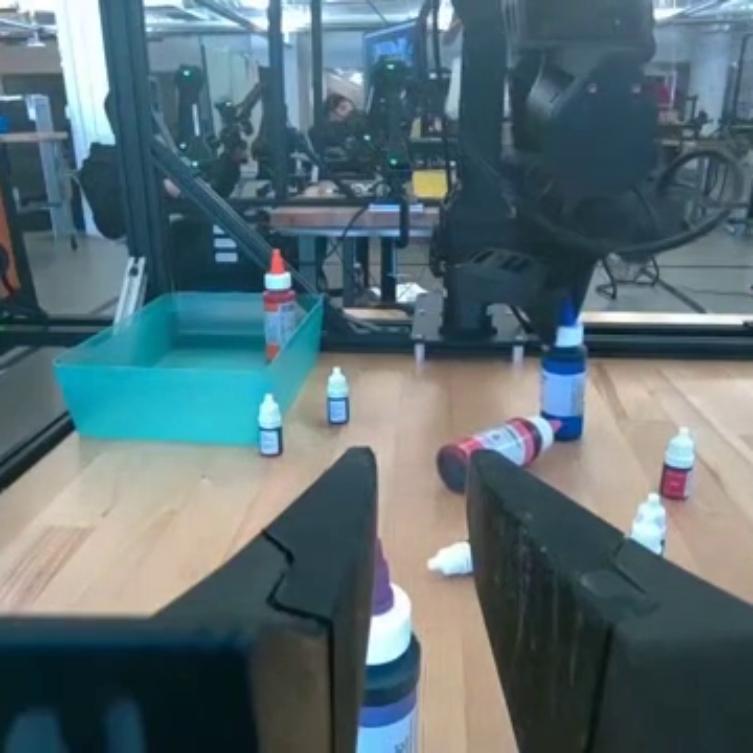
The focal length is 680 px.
* **sideways move to the blue bottle @ (565, 356):** 0.145 m to the right
* **the blue bottle @ (565, 356) forward offset from fingertips along the gripper's pointing direction:** 0.403 m
